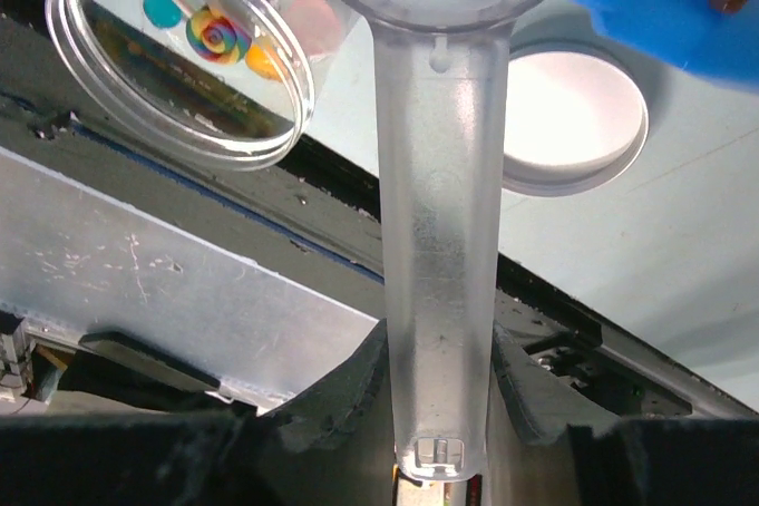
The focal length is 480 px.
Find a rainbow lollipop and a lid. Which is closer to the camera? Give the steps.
Rainbow lollipop: at (221, 41), depth ≈ 20.0 cm
Lid: at (191, 94), depth ≈ 24.9 cm
Comparison: 20.0 < 24.9
Closer to the camera: rainbow lollipop
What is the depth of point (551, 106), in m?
0.218
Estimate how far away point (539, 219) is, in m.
0.289
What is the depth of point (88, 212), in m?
0.352
